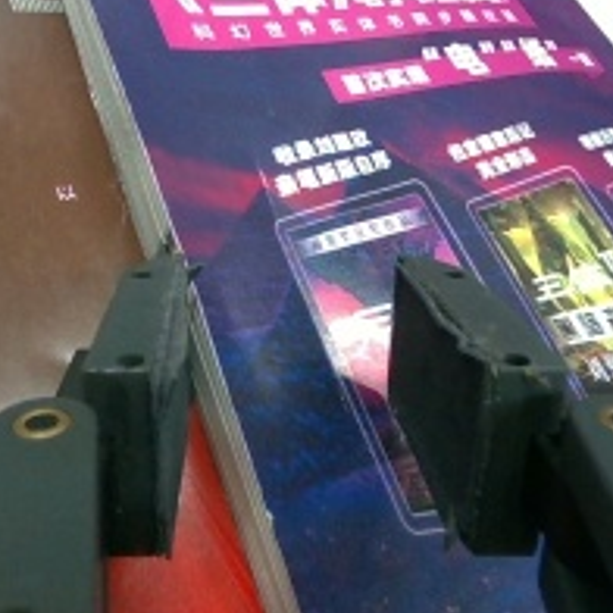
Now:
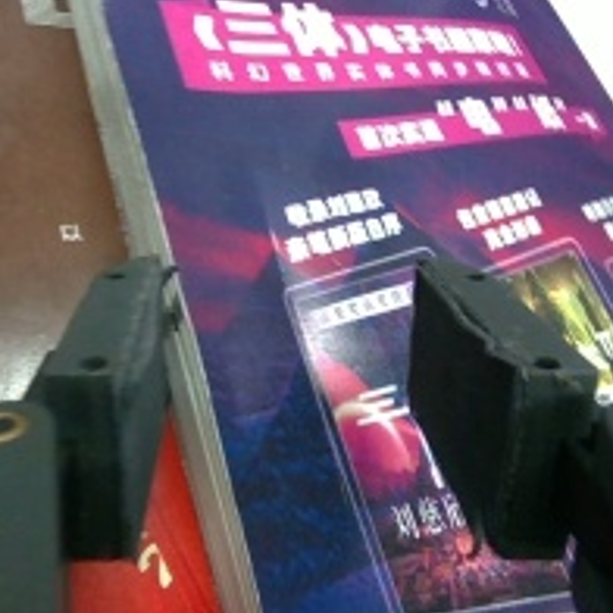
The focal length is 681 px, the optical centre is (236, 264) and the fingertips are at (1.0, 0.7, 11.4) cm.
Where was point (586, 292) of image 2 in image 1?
[586, 214]
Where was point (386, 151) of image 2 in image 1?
[371, 95]
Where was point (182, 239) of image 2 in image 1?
[170, 177]
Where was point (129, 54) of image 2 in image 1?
[112, 22]
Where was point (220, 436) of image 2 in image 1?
[219, 360]
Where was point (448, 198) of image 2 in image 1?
[438, 134]
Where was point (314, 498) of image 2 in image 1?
[313, 405]
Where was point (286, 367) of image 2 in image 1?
[279, 288]
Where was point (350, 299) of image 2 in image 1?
[342, 228]
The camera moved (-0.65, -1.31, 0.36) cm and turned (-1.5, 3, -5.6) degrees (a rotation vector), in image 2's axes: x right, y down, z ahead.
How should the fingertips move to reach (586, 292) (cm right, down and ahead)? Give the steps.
Match in image 1: (586, 214)
Lens distortion: small
With the camera's turn undone = (586, 214) rotated by (1.5, -3, 5.6) degrees = (547, 229)
Disparity in y = 229 - 292 = -63 px
Pixels from centre = 229 - 264 = -35 px
Depth = (focal length · move down - pixels from centre · move ahead) / disparity = (681 · (-1.31) - (-35) · 0.36) / (-63) = (-892.11 - (-12.6)) / (-63) = -879.51 / (-63) = 14.0 cm
Right of the camera = (x - centre x) · depth / focal length = (586 - 236) · 14.0 / 681 = 7.2 cm
Down from the camera = (y - centre y) · depth / focal length = (292 - 264) · 14.0 / 681 = 0.6 cm
From the fingertips = (right, down, depth) - fingertips = (7.2, 0.6, 14.0) - (1.0, 0.7, 11.4) = (6.2, -0.1, 2.6) cm
Between the fingers? no
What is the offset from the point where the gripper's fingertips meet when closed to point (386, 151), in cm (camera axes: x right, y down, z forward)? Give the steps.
Match in image 1: (371, 95)
Lens distortion: small
With the camera's turn undone = (371, 95) rotated by (1.5, -3, 5.6) degrees = (352, 90)
Disparity in y = 90 - 151 = -61 px
Pixels from centre = 90 - 264 = -174 px
Depth = (focal length · move down - pixels from centre · move ahead) / disparity = (681 · (-1.31) - (-174) · 0.36) / (-61) = (-892.11 - (-62.64)) / (-61) = -829.47 / (-61) = 13.6 cm
Right of the camera = (x - centre x) · depth / focal length = (386 - 236) · 13.6 / 681 = 3.0 cm
Down from the camera = (y - centre y) · depth / focal length = (151 - 264) · 13.6 / 681 = -2.3 cm
From the fingertips = (right, down, depth) - fingertips = (3.0, -2.3, 13.6) - (1.0, 0.7, 11.4) = (2.0, -3.0, 2.2) cm
Between the fingers? no
